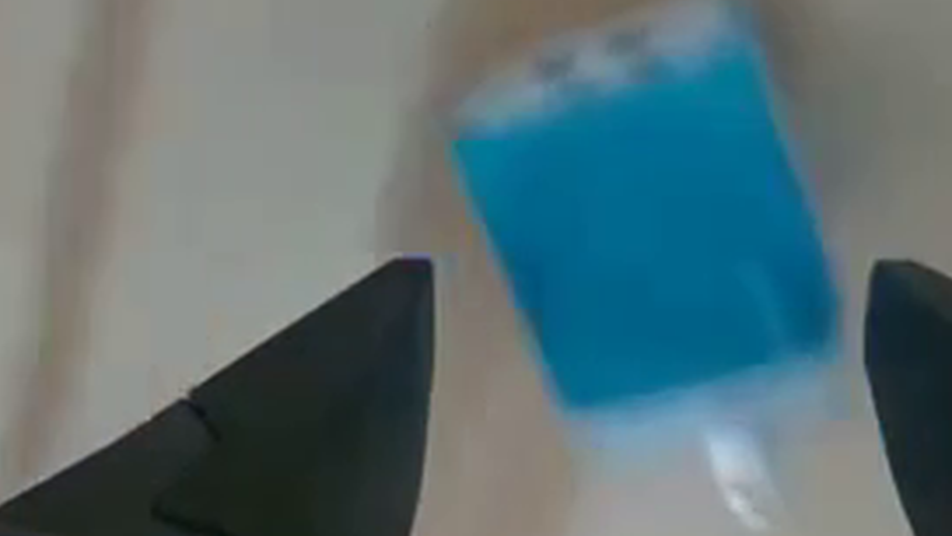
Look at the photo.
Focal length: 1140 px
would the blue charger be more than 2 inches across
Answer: No.
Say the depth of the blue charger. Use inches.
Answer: Relative to the camera, the blue charger sits at a depth of 4 inches.
